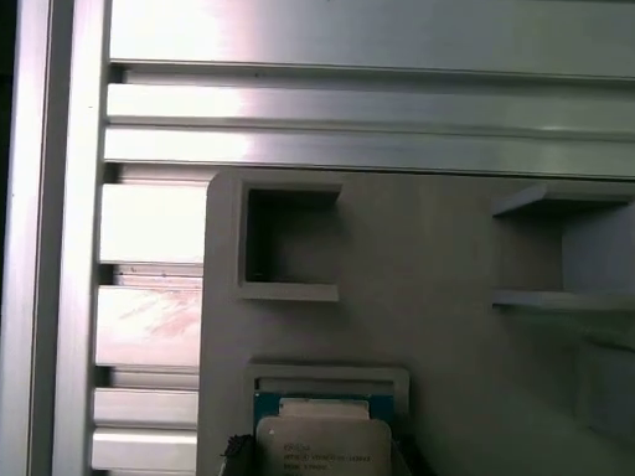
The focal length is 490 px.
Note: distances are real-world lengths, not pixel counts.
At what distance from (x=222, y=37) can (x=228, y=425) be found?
150 millimetres

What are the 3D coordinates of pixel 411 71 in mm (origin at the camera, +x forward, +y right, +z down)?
(200, 37, -66)

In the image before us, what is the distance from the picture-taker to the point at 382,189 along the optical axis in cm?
18.9

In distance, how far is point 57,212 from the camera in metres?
0.189

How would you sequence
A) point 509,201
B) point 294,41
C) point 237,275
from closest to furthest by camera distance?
point 237,275
point 509,201
point 294,41

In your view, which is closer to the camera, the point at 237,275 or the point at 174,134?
the point at 237,275

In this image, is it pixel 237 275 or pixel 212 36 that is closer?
pixel 237 275

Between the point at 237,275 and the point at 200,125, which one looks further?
the point at 200,125

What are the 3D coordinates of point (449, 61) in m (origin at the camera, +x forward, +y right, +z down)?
(0.200, 0.052, -0.070)

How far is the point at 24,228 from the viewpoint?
18.5 cm

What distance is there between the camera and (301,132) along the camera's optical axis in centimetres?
19.6

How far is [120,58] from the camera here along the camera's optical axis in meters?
0.194

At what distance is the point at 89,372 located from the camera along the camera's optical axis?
184 millimetres

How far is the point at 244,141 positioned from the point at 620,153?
0.149 m

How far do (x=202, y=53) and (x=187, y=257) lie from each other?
81mm

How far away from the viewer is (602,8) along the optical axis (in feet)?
0.672

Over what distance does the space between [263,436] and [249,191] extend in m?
0.077

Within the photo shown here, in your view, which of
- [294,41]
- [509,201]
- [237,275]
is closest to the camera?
[237,275]

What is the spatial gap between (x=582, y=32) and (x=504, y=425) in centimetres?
15.7

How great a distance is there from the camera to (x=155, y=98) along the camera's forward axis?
19.5 centimetres

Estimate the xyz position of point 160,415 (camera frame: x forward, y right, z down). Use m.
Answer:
(0.184, -0.061, 0.069)

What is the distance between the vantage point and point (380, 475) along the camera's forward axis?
153 millimetres

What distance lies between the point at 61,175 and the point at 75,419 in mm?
96
